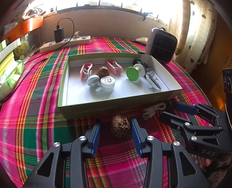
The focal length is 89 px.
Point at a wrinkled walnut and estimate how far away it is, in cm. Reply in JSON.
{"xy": [120, 125], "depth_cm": 11.0}
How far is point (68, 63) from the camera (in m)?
0.178
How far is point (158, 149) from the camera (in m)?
0.061
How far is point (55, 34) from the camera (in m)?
0.246
